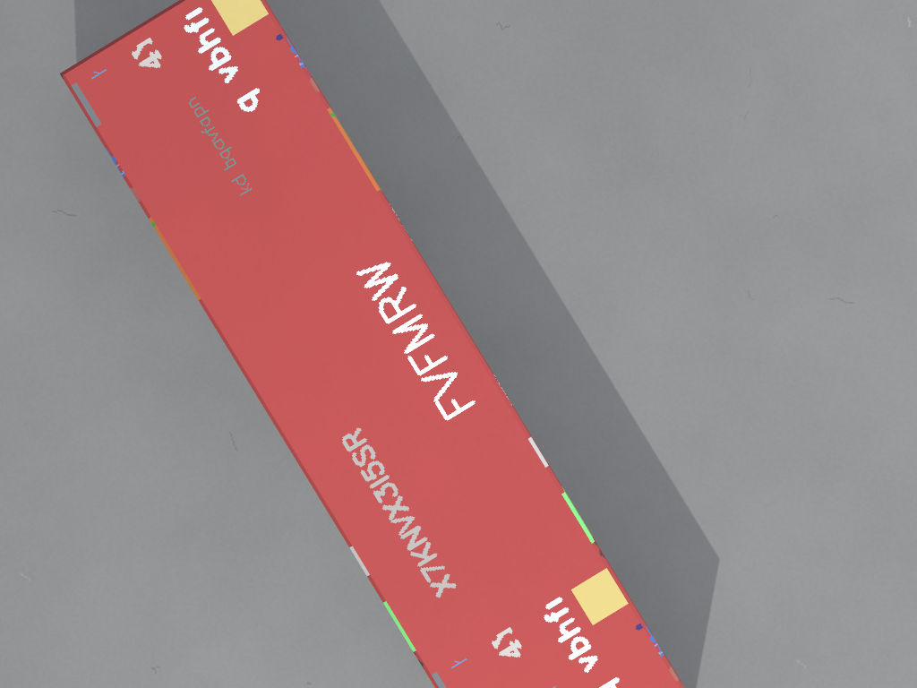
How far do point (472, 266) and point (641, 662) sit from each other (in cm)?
10.2

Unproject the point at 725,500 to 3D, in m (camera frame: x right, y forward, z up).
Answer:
(0.062, 0.813, -0.036)

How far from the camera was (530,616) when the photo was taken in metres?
0.777

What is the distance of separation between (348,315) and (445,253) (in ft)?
0.145

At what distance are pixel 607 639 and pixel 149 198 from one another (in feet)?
0.458

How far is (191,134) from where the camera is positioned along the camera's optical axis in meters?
0.775

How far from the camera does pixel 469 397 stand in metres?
0.776

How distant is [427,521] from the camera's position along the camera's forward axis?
0.777 meters

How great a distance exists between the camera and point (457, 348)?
0.776 m

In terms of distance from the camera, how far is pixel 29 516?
0.813 m

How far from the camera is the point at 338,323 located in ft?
2.546

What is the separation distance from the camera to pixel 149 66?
0.775 metres

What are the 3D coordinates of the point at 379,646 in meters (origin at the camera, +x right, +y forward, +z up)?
(-0.018, 0.814, -0.070)

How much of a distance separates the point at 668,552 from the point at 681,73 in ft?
0.362

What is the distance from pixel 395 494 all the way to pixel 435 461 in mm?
11

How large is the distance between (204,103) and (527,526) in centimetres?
11.7

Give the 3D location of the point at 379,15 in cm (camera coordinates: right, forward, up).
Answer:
(-1.8, 81.1, 7.5)

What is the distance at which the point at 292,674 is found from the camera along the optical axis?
81.4cm
